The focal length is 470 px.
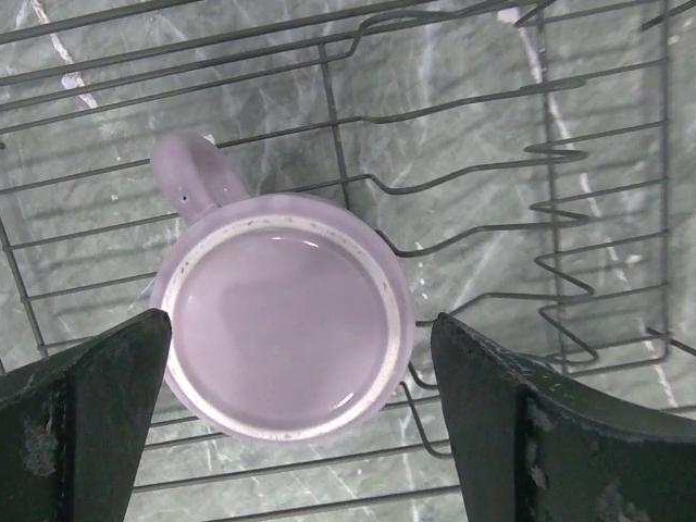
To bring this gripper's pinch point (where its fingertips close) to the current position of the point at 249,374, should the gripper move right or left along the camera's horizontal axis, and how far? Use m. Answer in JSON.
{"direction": "left", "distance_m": 0.022}

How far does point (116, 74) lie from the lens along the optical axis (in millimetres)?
251

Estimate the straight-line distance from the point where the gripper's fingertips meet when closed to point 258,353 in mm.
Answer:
38

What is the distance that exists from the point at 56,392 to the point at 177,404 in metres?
0.235

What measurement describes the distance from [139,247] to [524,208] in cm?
22.9

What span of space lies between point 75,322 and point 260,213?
19.4cm

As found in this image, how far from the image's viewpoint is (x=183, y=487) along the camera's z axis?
0.314m

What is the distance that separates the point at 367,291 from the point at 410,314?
21 mm

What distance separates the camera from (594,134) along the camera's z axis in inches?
10.72

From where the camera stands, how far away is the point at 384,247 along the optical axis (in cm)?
17.2

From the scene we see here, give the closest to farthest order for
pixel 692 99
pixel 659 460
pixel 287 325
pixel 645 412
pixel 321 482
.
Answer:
pixel 659 460 < pixel 645 412 < pixel 287 325 < pixel 692 99 < pixel 321 482

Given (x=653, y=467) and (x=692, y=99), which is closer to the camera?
(x=653, y=467)

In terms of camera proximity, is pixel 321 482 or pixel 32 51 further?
pixel 321 482

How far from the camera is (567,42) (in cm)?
26.0

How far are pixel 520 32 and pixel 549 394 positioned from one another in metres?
0.234

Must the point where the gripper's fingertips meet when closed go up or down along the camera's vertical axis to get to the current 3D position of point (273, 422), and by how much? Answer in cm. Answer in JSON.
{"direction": "down", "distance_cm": 4.5}

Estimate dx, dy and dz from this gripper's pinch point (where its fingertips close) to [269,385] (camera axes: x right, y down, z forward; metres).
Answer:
(-0.015, 0.030, 0.033)

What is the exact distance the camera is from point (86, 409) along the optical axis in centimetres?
9.3

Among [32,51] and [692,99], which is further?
[692,99]

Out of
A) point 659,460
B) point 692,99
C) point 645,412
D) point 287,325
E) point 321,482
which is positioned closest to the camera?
point 659,460

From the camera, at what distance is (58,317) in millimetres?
281

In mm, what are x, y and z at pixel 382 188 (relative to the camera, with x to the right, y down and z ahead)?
(19, -42, 273)

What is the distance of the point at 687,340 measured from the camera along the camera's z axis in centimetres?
30.6

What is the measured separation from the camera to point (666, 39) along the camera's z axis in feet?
0.862

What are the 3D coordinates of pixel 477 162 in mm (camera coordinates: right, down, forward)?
(73, -56, 273)

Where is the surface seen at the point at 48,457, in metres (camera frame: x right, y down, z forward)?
(-0.054, 0.035, 0.080)

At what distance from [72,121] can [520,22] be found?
25.3 cm
